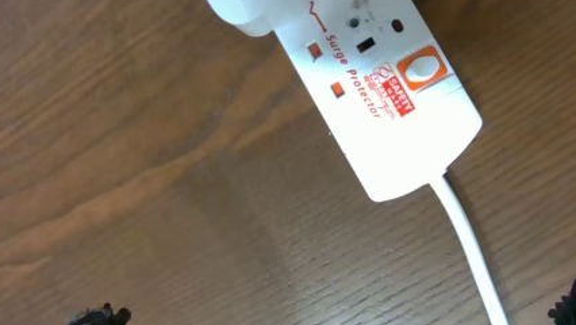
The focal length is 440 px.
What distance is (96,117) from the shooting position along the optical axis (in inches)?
10.88

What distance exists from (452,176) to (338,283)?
0.085 meters

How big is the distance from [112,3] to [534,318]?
29.4cm

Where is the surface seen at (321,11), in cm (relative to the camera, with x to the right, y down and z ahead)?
(1.6, -7.2, 21.1)

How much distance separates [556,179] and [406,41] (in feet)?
0.337

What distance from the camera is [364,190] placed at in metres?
0.235

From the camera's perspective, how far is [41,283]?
0.292 m

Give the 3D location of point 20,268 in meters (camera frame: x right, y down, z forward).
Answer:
(-0.171, 0.069, 0.295)

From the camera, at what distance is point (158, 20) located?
0.263 meters

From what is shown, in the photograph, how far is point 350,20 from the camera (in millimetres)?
208

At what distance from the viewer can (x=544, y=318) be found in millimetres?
211

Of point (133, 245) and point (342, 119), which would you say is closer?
point (342, 119)

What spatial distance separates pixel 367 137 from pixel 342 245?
0.215 feet

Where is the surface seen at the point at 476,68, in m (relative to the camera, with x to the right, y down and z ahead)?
(0.097, -0.048, 0.218)

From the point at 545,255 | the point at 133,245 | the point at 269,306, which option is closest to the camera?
the point at 545,255

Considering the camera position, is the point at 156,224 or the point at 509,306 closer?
the point at 509,306

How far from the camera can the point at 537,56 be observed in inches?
8.25

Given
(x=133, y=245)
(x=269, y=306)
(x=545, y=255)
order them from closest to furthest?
(x=545, y=255)
(x=269, y=306)
(x=133, y=245)

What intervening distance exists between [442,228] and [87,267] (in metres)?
0.216

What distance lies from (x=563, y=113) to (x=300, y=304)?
0.171 metres

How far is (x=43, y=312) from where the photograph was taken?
0.292 meters

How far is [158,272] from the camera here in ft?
0.883

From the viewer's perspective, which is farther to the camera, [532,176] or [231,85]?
[231,85]
